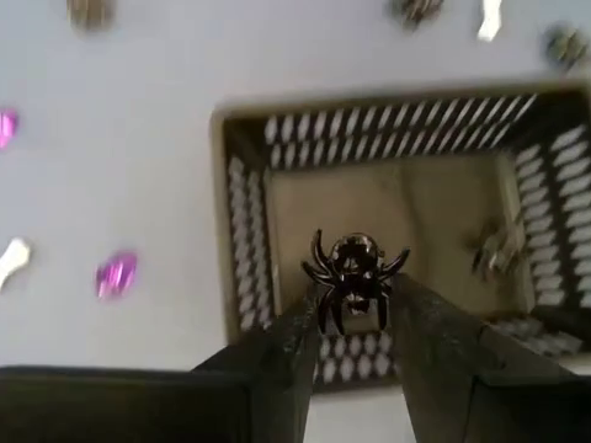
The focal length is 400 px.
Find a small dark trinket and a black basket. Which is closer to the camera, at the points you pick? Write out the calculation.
Small dark trinket: at (569, 51), depth ≈ 21.3 cm
Black basket: at (526, 122), depth ≈ 17.9 cm
Compare the depths: 17.9 < 21.3
Answer: black basket
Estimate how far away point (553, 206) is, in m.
0.178
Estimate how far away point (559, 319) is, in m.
0.174
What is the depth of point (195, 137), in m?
0.206
